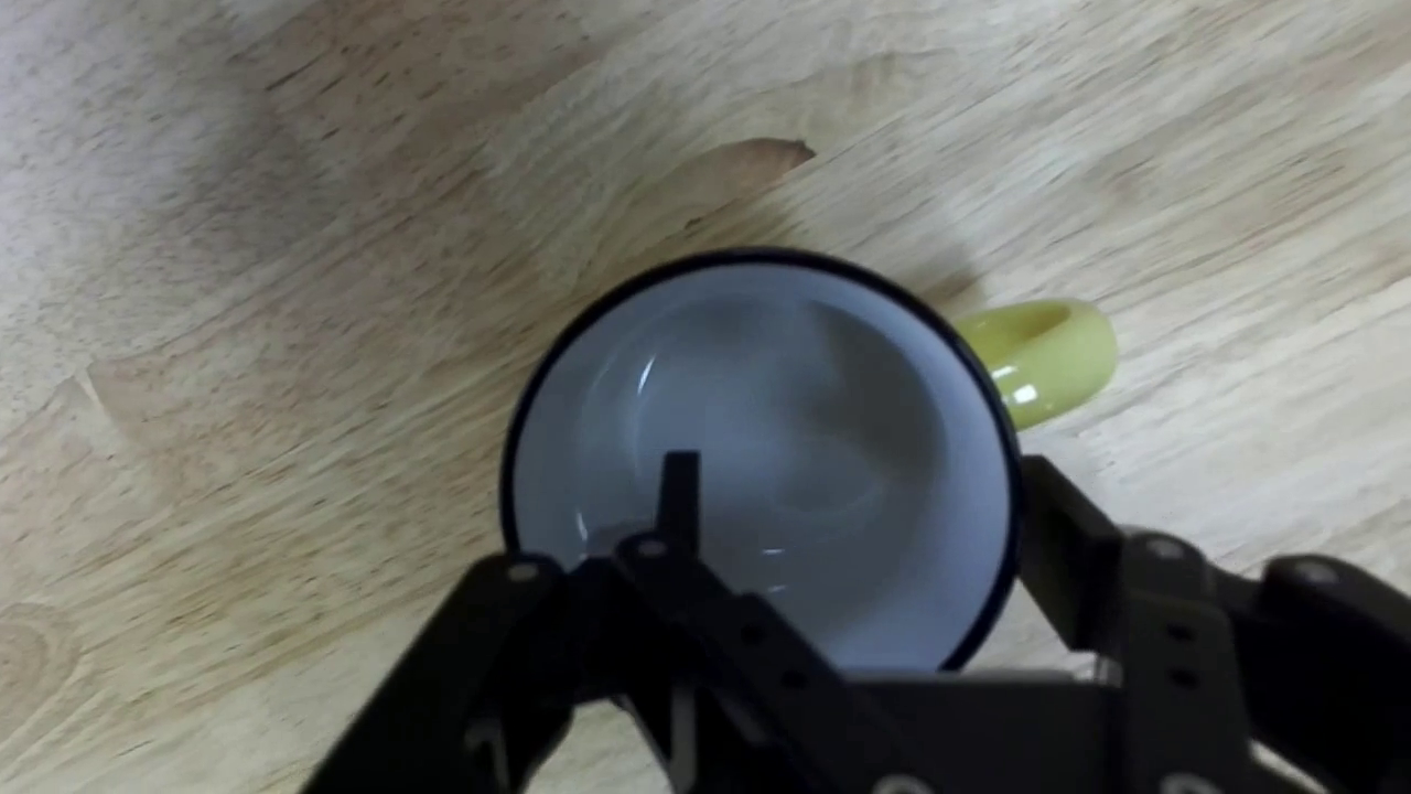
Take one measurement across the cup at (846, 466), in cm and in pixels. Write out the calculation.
Actual size ~ 9.0 cm
Endpoints: (547, 358), (1014, 527)
Apparent size = sqrt((1014 - 547)**2 + (527 - 358)**2) = 497 px
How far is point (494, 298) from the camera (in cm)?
23.2
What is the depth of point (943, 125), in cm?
21.4
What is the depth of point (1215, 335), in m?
0.22
